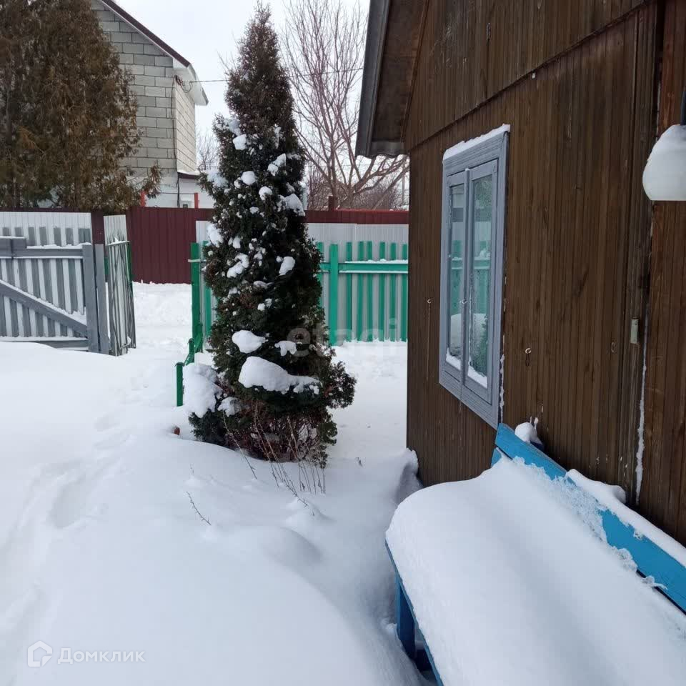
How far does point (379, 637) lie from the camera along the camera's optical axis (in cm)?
299

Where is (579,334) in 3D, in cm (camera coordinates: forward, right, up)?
(271, 92, 3)

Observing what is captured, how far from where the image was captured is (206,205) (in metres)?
29.6

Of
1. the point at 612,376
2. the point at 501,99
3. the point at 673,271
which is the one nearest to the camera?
the point at 673,271

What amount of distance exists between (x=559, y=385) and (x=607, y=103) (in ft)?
3.69

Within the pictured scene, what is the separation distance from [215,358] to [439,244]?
6.89ft

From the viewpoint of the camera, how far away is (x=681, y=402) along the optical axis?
6.70ft

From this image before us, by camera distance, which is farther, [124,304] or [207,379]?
[124,304]

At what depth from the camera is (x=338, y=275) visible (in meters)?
11.2

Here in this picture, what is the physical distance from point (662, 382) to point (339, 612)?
66.5 inches

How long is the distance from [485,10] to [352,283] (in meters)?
7.64

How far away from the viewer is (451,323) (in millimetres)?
4582

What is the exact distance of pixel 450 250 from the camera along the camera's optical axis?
4547 mm

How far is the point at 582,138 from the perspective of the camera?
8.66 feet

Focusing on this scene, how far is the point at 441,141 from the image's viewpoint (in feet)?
15.7

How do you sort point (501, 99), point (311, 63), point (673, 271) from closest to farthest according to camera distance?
point (673, 271)
point (501, 99)
point (311, 63)

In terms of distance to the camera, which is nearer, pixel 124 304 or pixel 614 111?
pixel 614 111

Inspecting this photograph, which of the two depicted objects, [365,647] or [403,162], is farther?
[403,162]

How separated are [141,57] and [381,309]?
502 inches

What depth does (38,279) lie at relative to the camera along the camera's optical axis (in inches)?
388

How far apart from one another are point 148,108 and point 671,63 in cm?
1979

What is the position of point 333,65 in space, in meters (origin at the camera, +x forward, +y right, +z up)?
(20.34, -0.28, 8.15)

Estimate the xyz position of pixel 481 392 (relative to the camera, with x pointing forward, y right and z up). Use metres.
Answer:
(3.91, 0.78, -0.28)
